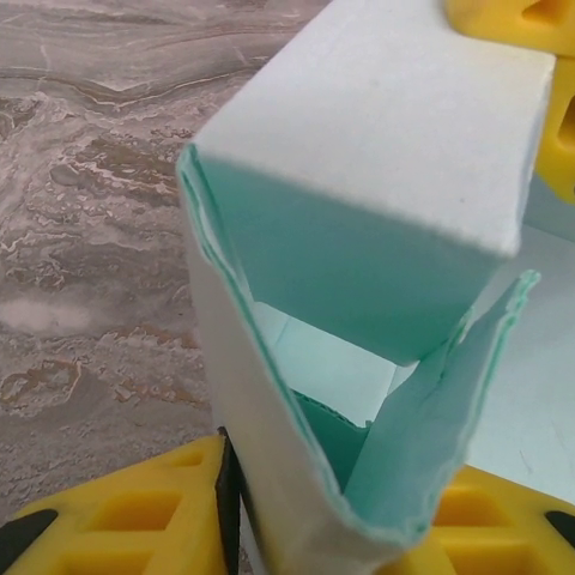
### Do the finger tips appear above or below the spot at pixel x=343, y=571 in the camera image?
In the camera image, the finger tips are above the spot at pixel x=343, y=571.

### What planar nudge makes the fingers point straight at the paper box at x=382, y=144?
Move the gripper 0.4 inches to the right and 2.5 inches up.

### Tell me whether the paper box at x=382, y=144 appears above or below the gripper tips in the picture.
The paper box at x=382, y=144 appears above the gripper tips in the picture.

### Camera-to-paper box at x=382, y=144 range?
2.2 inches from the camera.

